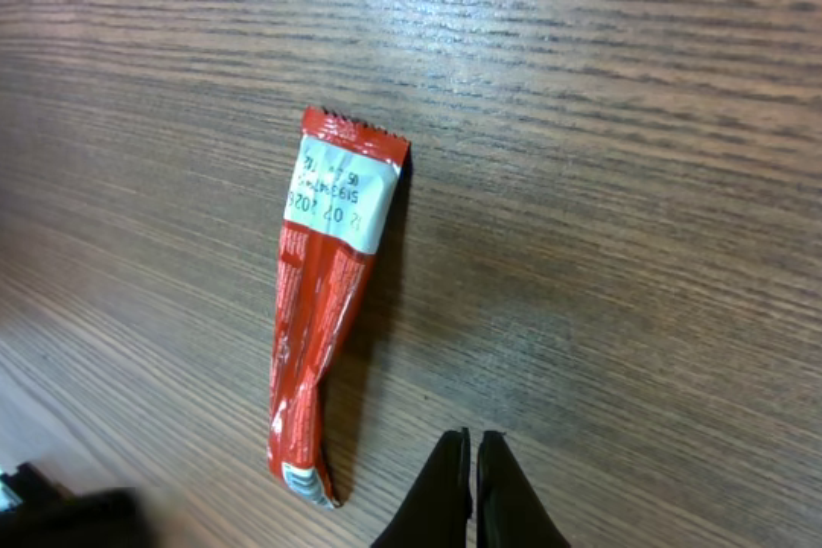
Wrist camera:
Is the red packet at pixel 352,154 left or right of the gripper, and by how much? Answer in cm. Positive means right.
-3.1
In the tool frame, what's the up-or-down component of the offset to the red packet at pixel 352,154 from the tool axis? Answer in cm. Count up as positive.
4.6
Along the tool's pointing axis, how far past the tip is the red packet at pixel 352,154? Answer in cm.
5.8
